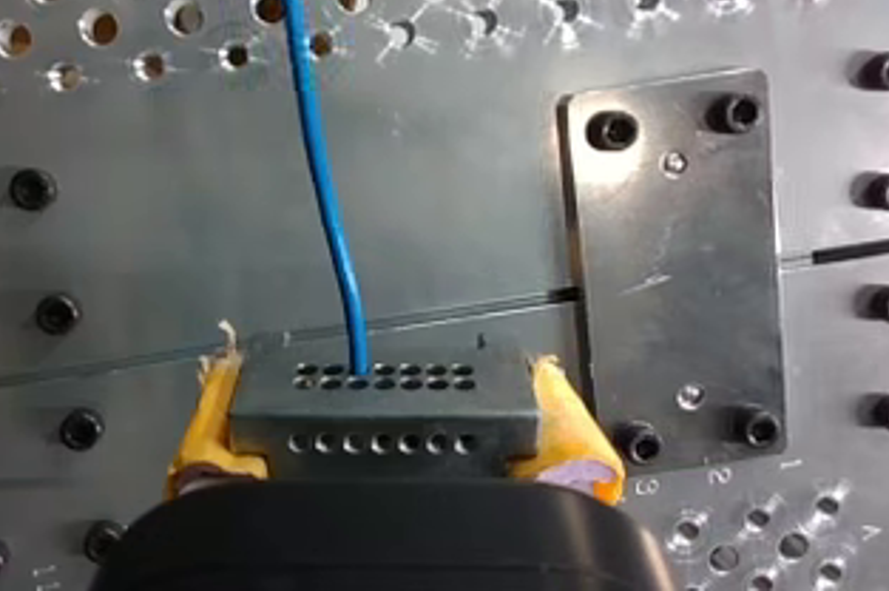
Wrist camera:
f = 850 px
Input: Does the screwed metal plate at pixel (674, 194) fit in 2 centimetres of space side to side? (yes/no)
Output: no
Input: Before I go further, how long is the screwed metal plate at pixel (674, 194)? Tell me briefly.
Output: Maybe 9.8 centimetres.
